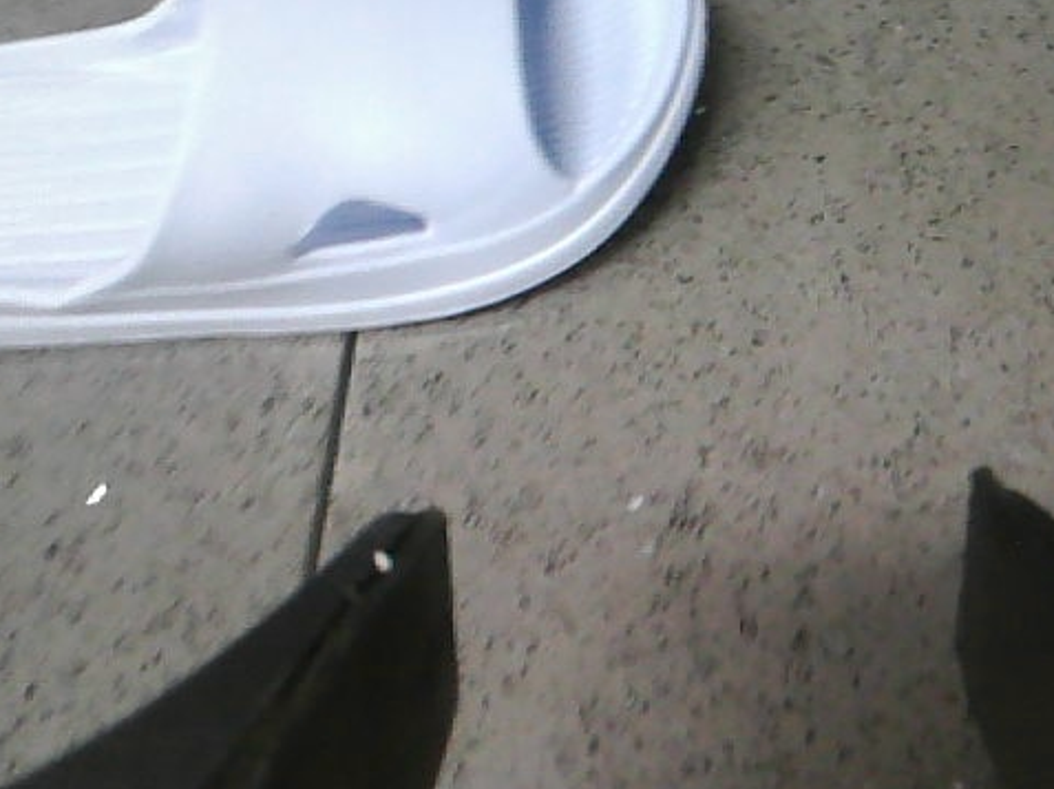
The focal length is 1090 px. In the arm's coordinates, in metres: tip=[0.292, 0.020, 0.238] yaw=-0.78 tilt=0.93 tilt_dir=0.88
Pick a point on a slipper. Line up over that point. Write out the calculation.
Slipper: at (356, 129)
Going straight down, the gripper lands at: (783, 774)
Gap right in the image ≈ -0.090 m
Gap up in the image ≈ 0.137 m
Image right, in the arm's axes = (cos(yaw), sin(yaw)) = (cos(-0.78), sin(-0.78)) = (0.711, -0.703)
Image up, in the arm's axes = (-sin(yaw), cos(yaw)) = (0.703, 0.711)
Move = gap right * image right + gap up * image up = -0.090 * (0.711, -0.703) + 0.137 * (0.703, 0.711) = (0.032, 0.161) m
Target = tip + move = (0.292, 0.020) + (0.032, 0.161) = (0.324, 0.181) m
Distance to move = sqrt(0.032^2 + 0.161^2) = 0.164 m
Lined up to begin with (within 0.02 m)? 0.164 >= 0.02, so no
